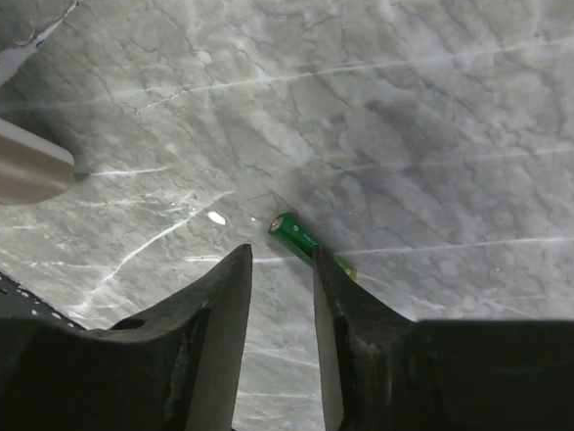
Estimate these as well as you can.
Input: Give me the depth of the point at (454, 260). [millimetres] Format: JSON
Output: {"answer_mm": 155}
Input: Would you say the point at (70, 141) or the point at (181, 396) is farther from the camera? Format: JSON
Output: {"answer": "point at (70, 141)"}
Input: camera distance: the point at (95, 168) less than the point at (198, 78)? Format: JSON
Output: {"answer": false}
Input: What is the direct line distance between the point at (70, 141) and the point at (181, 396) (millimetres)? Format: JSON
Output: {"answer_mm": 117}
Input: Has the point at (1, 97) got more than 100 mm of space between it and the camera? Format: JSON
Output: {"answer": true}
